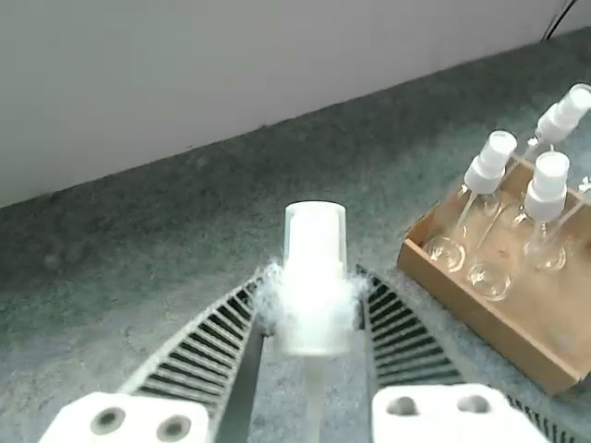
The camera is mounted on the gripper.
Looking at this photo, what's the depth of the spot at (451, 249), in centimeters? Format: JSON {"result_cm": 38.7}
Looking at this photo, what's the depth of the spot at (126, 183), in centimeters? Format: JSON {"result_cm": 44.3}
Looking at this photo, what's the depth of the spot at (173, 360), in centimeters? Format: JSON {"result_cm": 9.1}
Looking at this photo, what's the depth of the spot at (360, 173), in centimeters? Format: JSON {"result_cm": 44.4}
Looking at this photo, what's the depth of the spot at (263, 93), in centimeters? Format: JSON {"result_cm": 45.2}
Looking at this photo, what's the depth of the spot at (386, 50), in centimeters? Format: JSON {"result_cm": 47.8}
